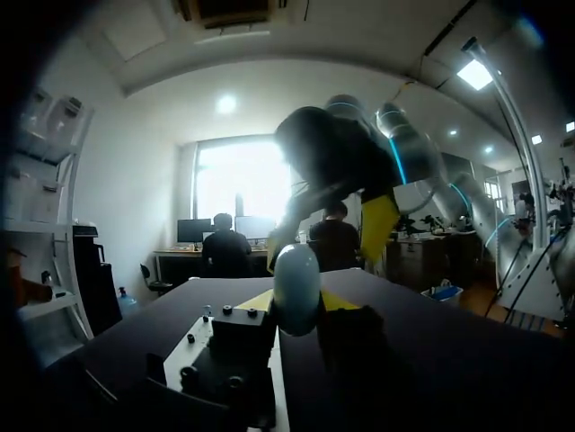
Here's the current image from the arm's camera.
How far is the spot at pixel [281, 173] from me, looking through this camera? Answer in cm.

280.8 cm.

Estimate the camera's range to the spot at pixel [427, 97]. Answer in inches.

69.9 in.

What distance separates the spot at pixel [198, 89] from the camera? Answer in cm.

156.9 cm.

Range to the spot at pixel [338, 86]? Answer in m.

1.822 m.

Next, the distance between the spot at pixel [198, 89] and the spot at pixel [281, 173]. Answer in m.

1.723 m.

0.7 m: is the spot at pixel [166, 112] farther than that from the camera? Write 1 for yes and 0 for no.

1

